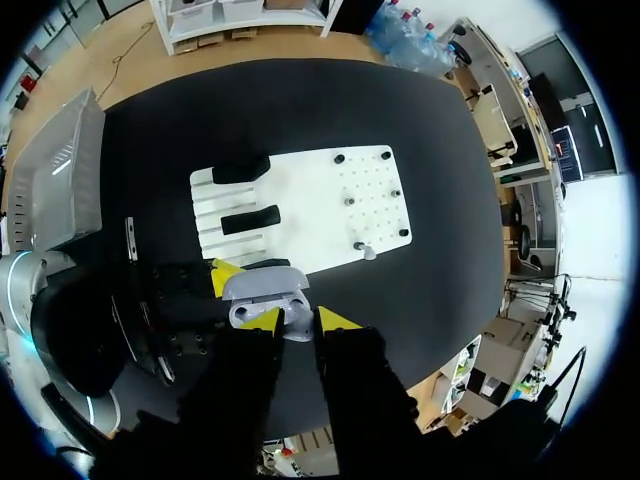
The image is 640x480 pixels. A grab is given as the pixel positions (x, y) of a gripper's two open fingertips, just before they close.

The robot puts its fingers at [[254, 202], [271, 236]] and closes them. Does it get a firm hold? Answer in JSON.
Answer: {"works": true}

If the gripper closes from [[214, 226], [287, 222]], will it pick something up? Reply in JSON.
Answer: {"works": true}

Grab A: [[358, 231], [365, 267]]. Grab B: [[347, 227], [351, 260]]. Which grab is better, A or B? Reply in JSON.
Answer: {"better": "A", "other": "slips"}

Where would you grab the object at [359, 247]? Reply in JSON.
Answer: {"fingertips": [[358, 227], [364, 271]]}

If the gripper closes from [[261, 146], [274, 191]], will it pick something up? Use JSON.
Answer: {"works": true}

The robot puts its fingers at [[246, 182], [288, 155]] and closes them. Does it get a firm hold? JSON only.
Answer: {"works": false, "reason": "finger_hits_object"}

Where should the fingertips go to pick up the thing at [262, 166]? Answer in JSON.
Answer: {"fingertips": [[238, 158], [245, 193]]}

